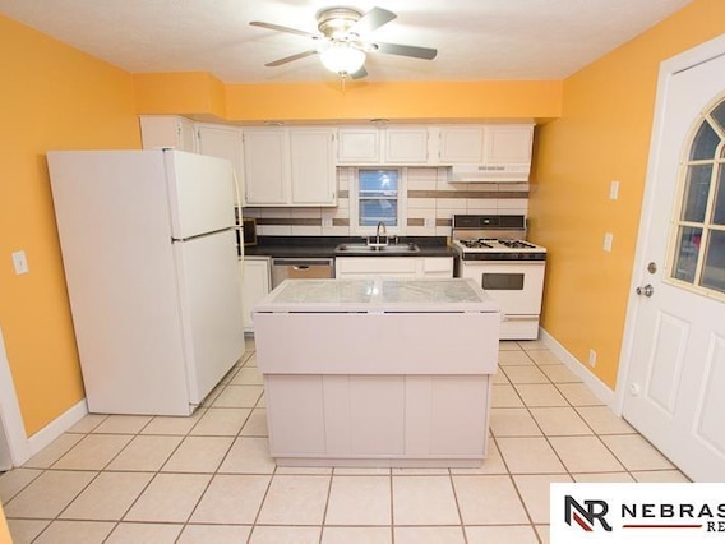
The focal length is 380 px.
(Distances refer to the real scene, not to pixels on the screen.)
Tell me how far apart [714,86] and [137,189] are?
10.0 ft

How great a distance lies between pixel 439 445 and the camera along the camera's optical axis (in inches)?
77.7

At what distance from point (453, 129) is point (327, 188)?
52.8 inches

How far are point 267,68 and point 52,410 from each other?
2757mm

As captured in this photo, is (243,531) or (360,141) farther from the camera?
(360,141)

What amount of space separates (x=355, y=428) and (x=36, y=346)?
75.4 inches

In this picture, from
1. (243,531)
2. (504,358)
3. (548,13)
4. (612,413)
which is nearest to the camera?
(243,531)

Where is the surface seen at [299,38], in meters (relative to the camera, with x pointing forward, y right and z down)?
(2.46, -0.40, -1.50)

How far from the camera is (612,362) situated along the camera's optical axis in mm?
2522

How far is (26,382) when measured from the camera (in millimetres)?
2206

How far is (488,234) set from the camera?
4083 millimetres

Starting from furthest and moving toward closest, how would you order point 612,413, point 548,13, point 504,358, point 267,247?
1. point 267,247
2. point 504,358
3. point 612,413
4. point 548,13

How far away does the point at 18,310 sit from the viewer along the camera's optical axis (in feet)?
7.10

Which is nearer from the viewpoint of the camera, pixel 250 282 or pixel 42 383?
pixel 42 383

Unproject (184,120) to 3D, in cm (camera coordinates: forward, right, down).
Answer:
(331, -152, -130)

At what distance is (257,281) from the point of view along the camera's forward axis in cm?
371

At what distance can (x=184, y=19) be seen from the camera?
2171mm

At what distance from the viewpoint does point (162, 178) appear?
224 centimetres

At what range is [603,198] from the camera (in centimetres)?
261

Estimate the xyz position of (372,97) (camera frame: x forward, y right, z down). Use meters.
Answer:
(3.32, 0.09, -1.53)

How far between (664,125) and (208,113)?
318 cm

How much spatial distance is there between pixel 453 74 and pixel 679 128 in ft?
5.67

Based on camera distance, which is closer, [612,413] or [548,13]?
[548,13]
